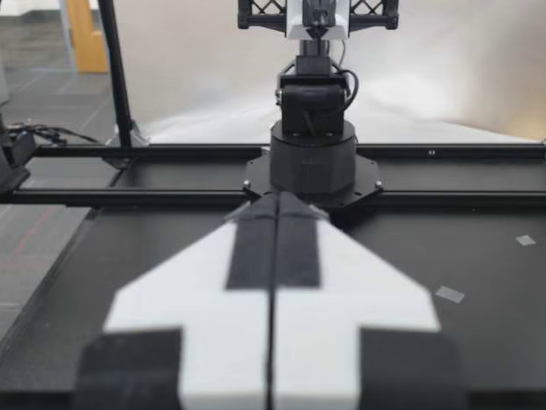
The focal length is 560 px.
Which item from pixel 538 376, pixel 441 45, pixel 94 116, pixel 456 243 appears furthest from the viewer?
pixel 94 116

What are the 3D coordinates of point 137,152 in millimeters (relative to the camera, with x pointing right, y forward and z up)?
(-240, 996, 92)

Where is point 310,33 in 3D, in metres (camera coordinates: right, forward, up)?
(0.041, 0.613, 0.186)

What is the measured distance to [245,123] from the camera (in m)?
1.06

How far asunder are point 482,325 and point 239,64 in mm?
640

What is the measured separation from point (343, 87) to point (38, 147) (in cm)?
60.2

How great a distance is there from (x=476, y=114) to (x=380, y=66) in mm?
200

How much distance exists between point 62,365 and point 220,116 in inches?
24.77

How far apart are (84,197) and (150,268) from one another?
9.01 inches

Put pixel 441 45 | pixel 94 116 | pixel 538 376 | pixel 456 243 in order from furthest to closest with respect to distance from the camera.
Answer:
pixel 94 116 > pixel 441 45 > pixel 456 243 > pixel 538 376

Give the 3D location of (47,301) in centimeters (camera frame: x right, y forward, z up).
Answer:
(-25.5, 63.3, -10.9)

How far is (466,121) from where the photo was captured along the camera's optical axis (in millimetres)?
1045

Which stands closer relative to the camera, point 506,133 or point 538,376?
point 538,376

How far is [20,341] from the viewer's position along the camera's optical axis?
0.57m

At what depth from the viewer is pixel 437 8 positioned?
960 millimetres

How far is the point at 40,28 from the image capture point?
5319 mm

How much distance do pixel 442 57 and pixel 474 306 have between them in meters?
0.55

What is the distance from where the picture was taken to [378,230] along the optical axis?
744mm

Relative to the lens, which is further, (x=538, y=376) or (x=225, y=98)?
(x=225, y=98)

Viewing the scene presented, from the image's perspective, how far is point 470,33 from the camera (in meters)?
0.97

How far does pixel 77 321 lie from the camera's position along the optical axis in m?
0.60

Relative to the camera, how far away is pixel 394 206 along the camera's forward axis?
78.8 cm

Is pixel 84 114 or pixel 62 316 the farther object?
pixel 84 114
